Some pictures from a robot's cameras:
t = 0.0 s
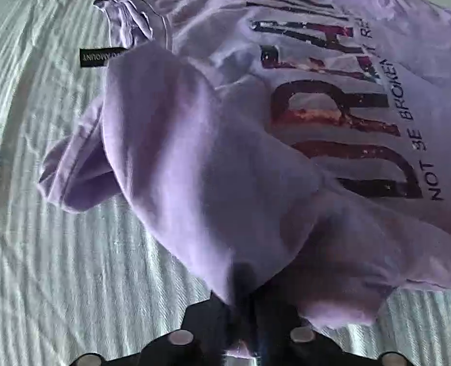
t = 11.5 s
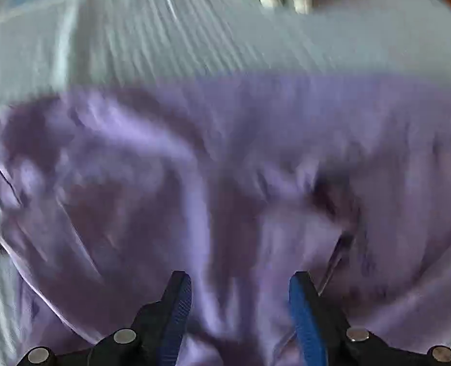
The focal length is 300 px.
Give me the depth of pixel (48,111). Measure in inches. 6.8 in
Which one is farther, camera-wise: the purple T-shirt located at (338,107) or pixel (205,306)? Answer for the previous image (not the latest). The purple T-shirt located at (338,107)
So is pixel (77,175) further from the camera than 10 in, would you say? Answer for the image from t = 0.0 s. No
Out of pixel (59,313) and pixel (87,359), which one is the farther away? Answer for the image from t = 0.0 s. Pixel (59,313)
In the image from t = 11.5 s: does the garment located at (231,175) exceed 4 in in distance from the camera Yes
